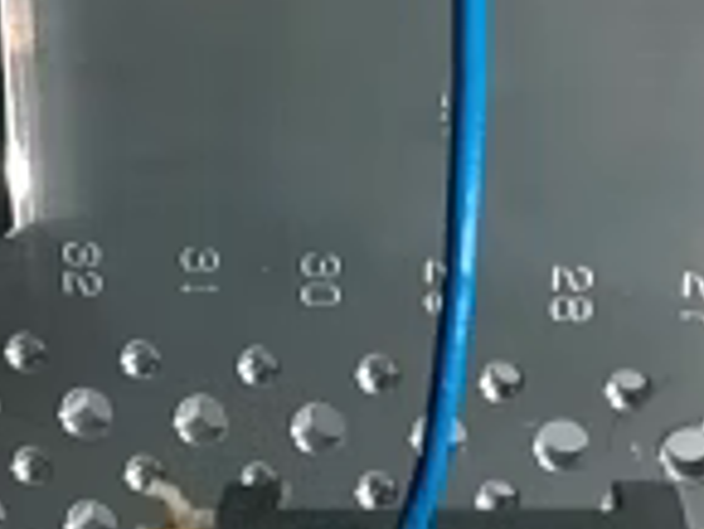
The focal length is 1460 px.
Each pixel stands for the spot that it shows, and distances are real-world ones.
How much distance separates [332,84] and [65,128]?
0.145ft

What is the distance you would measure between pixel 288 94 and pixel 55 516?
8.4 centimetres

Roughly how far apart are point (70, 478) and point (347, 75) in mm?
84

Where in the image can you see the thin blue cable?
(458, 118)

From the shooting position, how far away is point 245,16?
0.228 metres

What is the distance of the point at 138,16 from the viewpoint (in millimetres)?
232

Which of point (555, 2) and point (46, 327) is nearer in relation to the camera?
point (555, 2)

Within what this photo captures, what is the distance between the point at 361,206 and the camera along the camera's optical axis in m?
0.229

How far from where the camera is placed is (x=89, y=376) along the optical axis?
245 mm

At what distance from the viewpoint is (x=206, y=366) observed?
0.240 metres

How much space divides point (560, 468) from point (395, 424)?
0.090ft

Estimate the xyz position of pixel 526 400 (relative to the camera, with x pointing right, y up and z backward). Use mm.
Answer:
(28, -22, -230)

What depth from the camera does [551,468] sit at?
23.1 cm

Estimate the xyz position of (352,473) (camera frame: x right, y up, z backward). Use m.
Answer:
(0.000, -0.034, -0.238)

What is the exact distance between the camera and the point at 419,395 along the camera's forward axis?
0.765 ft

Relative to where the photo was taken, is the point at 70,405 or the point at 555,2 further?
the point at 70,405

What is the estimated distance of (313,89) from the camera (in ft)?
0.747
